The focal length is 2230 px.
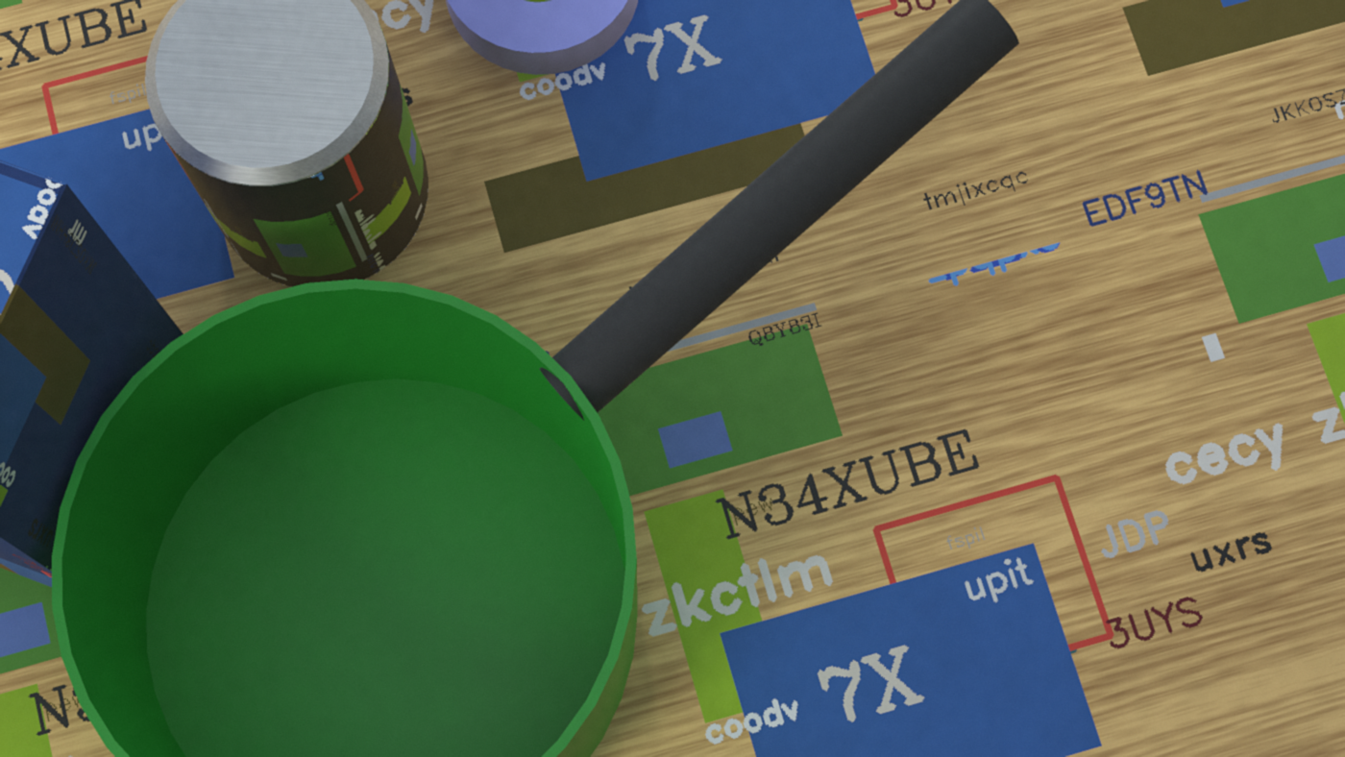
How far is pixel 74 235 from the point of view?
1.984ft

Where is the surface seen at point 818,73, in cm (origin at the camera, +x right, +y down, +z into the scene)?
(5.1, -10.8, 78.8)

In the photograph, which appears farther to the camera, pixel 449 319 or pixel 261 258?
pixel 261 258

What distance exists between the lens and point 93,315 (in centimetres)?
63.8

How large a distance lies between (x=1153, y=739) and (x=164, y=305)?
0.363 m

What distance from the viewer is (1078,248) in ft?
2.524

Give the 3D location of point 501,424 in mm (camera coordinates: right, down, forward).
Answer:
(-58, 15, 751)

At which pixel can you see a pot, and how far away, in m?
(412, 490), 0.745 m

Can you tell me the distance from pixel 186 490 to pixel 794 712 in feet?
0.705

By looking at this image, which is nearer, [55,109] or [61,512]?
[61,512]

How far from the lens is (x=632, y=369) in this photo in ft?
2.178

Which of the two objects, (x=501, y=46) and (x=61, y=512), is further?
(x=501, y=46)

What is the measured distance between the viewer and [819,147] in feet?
2.164

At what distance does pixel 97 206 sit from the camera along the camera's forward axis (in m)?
0.779

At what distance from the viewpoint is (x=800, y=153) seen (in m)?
0.662

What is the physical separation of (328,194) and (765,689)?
0.700 ft

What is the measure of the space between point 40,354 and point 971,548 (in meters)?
0.309

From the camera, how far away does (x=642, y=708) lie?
729 millimetres
